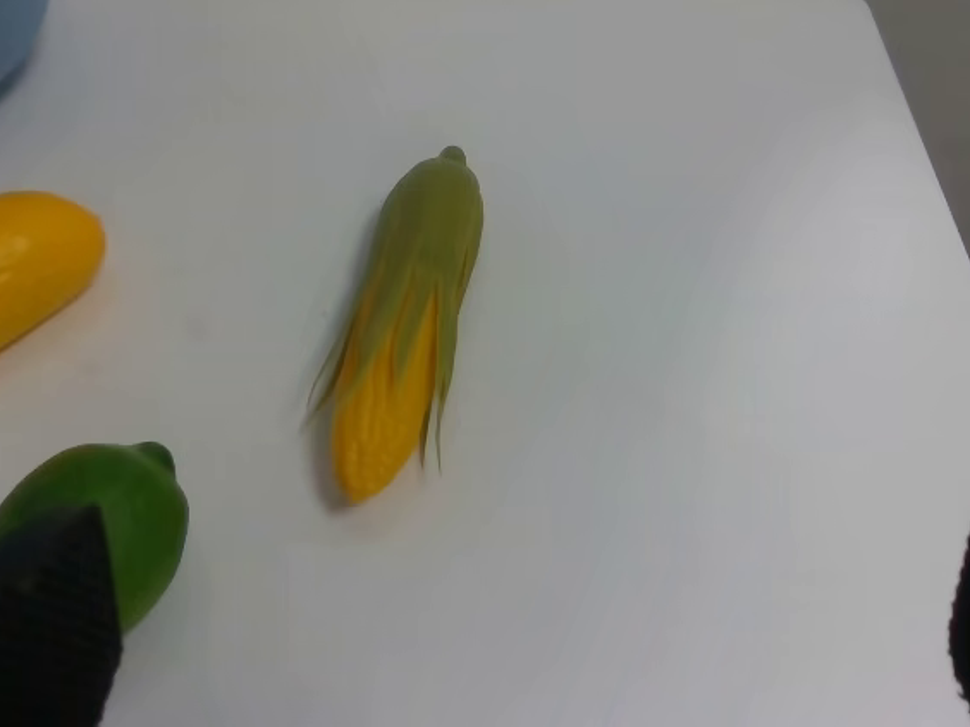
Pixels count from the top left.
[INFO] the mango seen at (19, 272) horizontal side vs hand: left
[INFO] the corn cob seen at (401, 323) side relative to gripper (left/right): left
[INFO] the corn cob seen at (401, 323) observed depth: 16.5 inches
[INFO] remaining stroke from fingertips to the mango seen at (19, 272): 12.2 inches
